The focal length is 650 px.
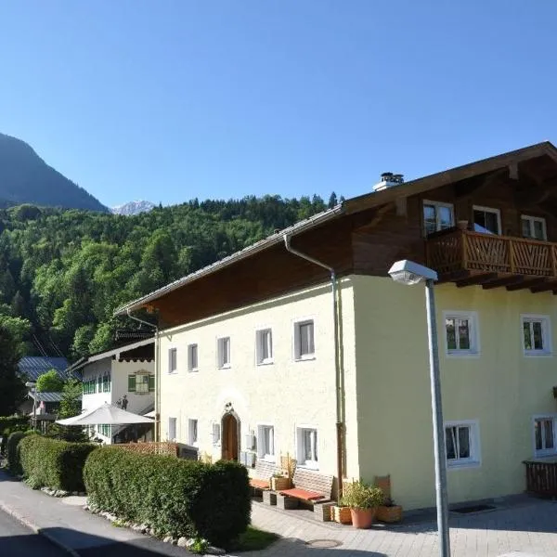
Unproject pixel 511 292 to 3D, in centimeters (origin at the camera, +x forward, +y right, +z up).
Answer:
(1745, 625, -39)

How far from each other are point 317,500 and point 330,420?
1.85 m

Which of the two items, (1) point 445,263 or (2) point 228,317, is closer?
(1) point 445,263

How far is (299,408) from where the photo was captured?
16719 mm

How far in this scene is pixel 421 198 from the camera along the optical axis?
16438mm

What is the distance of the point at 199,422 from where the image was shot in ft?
74.1

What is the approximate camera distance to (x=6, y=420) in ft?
127

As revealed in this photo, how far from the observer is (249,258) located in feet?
63.1

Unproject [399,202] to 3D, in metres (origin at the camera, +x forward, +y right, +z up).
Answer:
(15.06, 2.80, 1.75)

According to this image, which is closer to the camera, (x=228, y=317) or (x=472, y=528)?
(x=472, y=528)

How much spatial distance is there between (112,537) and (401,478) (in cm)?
635

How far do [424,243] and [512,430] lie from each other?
17.4 ft

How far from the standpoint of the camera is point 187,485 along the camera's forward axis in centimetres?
1173

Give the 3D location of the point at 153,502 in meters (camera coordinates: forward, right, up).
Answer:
(12.77, -2.45, -4.39)

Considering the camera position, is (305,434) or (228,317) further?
(228,317)

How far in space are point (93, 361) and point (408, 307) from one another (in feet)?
103

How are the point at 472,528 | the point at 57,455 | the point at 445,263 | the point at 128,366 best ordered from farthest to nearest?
the point at 128,366 > the point at 57,455 > the point at 445,263 > the point at 472,528

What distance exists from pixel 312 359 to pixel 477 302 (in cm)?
451

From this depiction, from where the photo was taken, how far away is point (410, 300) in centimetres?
1573

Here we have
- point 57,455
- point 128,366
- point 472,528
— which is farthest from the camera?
point 128,366

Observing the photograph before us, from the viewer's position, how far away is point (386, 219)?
15.6 meters

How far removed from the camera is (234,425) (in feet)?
67.9

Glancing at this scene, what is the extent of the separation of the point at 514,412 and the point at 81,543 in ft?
35.7
